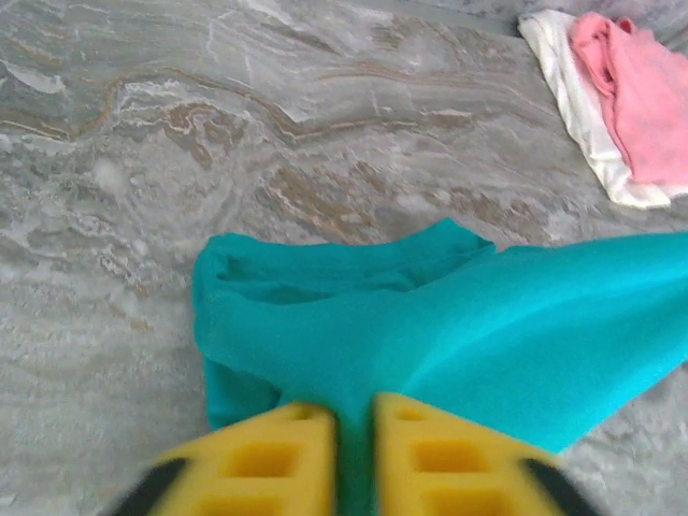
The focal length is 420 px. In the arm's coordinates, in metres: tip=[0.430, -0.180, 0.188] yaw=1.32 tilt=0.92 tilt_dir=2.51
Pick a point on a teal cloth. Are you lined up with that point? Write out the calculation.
Teal cloth: pixel (529, 341)
Where the gripper would land if lowered straight down: (225, 423)
Gap right in the image ≈ 0.062 m
Gap up in the image ≈ 0.022 m
Image right, in the arm's axes = (cos(yaw), sin(yaw)) = (cos(1.32), sin(1.32)) = (0.248, 0.969)
Image up, in the arm's axes = (-sin(yaw), cos(yaw)) = (-0.969, 0.248)
Move = gap right × image right + gap up × image up = 0.062 × (0.248, 0.969) + 0.022 × (-0.969, 0.248) = (-0.006, 0.066) m
Target = tip + move = (0.430, -0.180) + (-0.006, 0.066) = (0.424, -0.114) m
Length of the move = √((-0.006)² + 0.066²) = 0.066 m
Lined up (within 0.02 m)? 0.066 ≥ 0.02, so no
